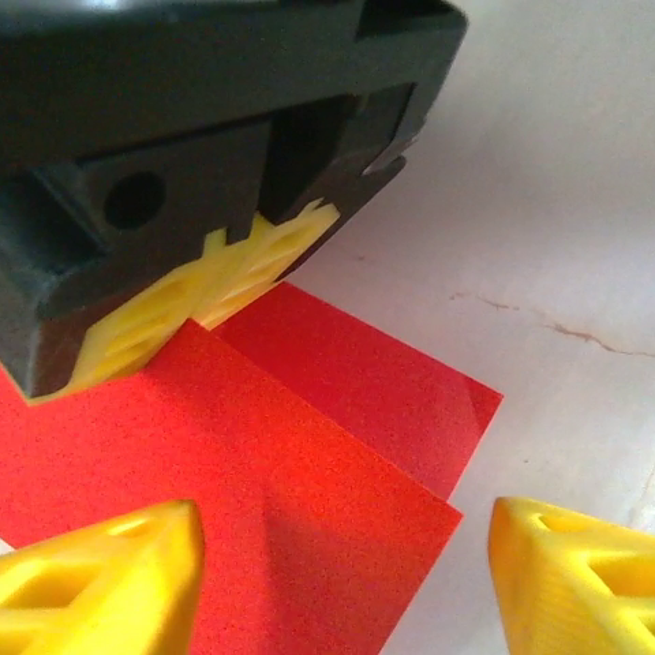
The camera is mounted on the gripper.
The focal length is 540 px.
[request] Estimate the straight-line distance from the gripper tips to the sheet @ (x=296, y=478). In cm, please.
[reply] 1.2 cm.
